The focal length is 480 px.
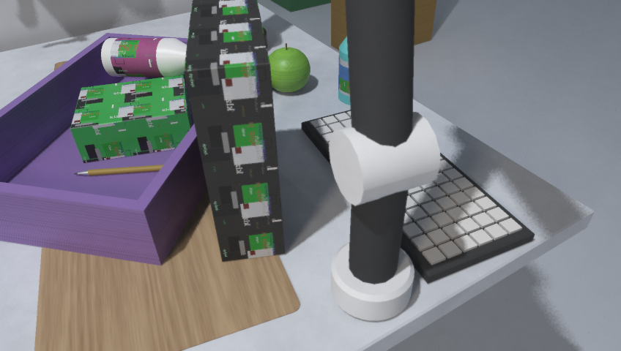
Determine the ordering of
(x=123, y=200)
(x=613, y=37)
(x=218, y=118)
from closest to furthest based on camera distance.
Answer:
1. (x=218, y=118)
2. (x=123, y=200)
3. (x=613, y=37)

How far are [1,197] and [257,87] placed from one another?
0.292m

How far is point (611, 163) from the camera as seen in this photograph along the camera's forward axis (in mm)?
1608

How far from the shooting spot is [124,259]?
1.594ft

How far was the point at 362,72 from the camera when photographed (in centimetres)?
30.7

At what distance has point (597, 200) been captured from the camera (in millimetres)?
1463

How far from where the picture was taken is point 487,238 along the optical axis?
478 mm

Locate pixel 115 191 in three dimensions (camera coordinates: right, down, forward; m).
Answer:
(-0.232, 0.019, 0.568)

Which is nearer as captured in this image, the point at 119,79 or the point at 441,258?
the point at 441,258

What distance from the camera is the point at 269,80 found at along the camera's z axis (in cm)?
36.5

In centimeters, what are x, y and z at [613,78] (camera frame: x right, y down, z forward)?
(131.8, -42.2, 207.9)

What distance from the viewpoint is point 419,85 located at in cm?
206.7

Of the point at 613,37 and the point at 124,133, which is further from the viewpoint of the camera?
the point at 613,37

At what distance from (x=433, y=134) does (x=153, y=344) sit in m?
0.292

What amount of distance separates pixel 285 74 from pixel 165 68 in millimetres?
171

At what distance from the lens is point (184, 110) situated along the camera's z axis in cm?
60.7

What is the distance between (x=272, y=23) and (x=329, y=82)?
0.287 meters

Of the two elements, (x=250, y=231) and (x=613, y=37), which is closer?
(x=250, y=231)

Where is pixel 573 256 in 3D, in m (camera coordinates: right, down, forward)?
(0.710, 0.219, 1.291)

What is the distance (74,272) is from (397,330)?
0.318m

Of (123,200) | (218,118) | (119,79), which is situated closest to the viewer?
(218,118)

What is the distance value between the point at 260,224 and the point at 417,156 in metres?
0.184

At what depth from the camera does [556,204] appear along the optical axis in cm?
54.0
